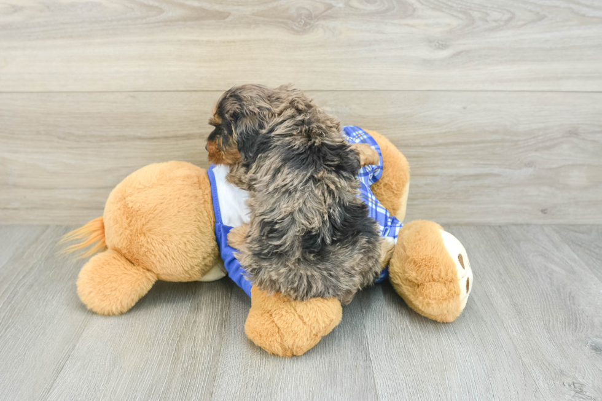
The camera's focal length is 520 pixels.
Compute the real length of the curly haired puppy at 295,193. 23.0 cm
What is the maximum extent of the teddy bear at 199,250? 45.7 cm
Tell me the width of the teddy bear at 199,250 in the real world. 25.9 cm
Does the curly haired puppy at 295,193 measure less than 30 cm from side to side? Answer yes or no. Yes
